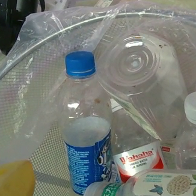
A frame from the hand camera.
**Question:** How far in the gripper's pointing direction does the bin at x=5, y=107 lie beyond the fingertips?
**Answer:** Close to 0.129 meters.

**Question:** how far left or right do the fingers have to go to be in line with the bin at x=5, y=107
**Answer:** It's 0.123 meters left.

